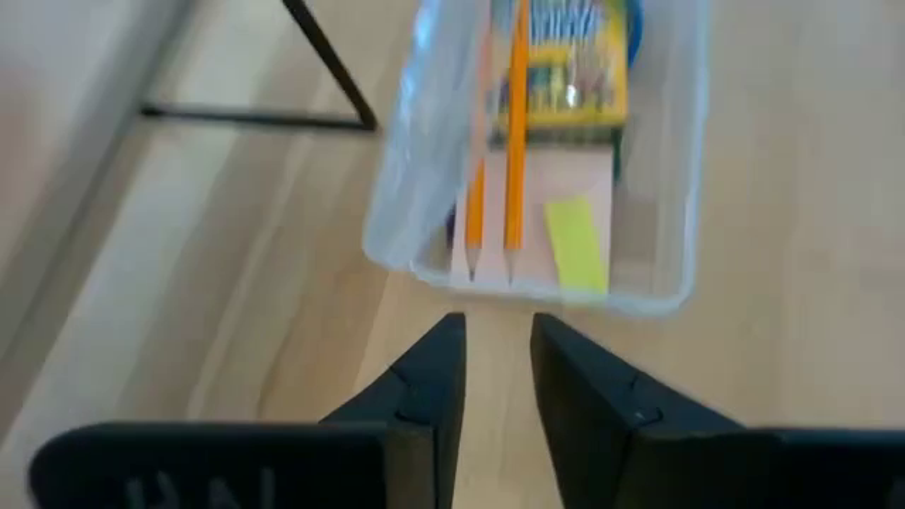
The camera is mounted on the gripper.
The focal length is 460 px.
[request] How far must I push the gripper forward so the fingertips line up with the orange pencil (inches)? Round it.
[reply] 5 inches
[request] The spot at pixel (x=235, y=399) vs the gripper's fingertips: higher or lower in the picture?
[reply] lower
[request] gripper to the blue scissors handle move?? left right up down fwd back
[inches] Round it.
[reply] 3 inches to the right; 4 inches up; 7 inches forward
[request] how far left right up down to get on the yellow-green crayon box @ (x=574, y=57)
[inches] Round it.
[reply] 2 inches to the right; 3 inches up
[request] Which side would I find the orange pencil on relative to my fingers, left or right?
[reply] right
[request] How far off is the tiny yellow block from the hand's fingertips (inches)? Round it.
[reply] 5 inches
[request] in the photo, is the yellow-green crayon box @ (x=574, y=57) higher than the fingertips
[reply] yes
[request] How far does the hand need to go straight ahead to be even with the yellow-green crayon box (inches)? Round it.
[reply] 6 inches
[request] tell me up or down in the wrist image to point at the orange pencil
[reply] up
